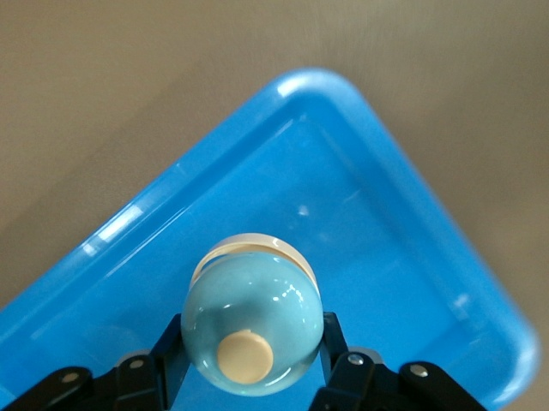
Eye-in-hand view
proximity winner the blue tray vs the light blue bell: The light blue bell
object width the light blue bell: 0.054 m
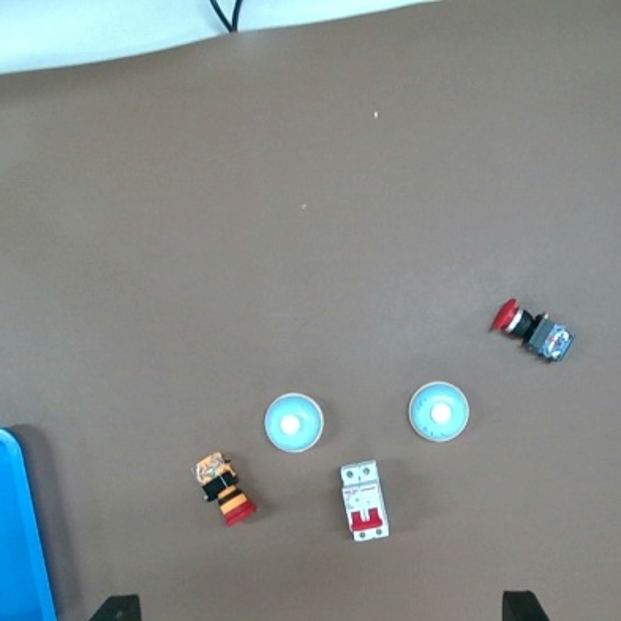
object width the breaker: 0.040 m
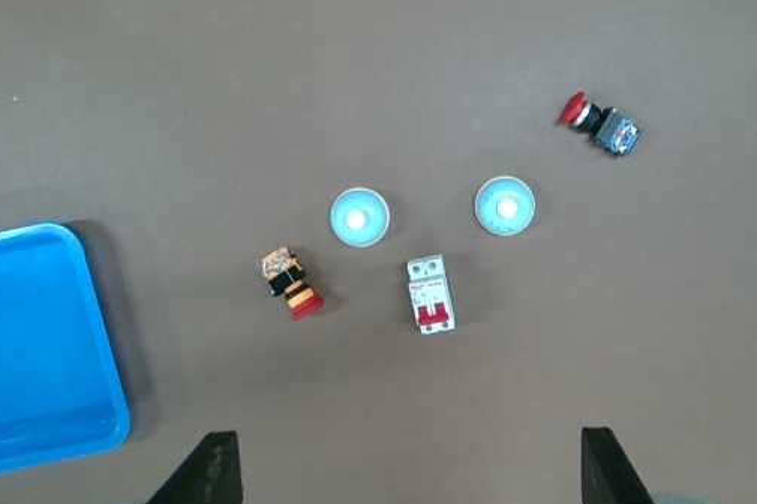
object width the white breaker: 0.042 m
